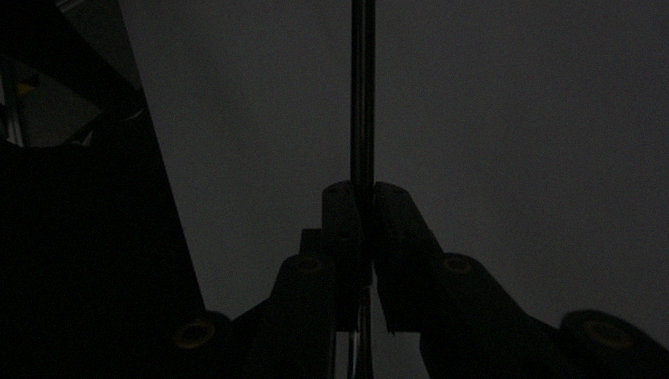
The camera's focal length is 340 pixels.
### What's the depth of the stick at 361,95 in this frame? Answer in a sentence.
From where the picture was taken, the stick at 361,95 is about 8.6 cm away.

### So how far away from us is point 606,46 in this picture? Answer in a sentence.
From where the picture was taken, point 606,46 is about 18.6 cm away.

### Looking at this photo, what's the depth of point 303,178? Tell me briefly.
The camera's distance to point 303,178 comes out to 20.8 cm.

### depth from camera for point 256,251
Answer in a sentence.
The estimated depth of point 256,251 from the camera is 20.6 cm.

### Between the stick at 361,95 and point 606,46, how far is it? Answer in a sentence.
Taking depth into account, point 606,46 and the stick at 361,95 are 18.3 cm apart.

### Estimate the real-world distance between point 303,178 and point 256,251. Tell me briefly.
Point 303,178 and point 256,251 are 5.2 cm apart.

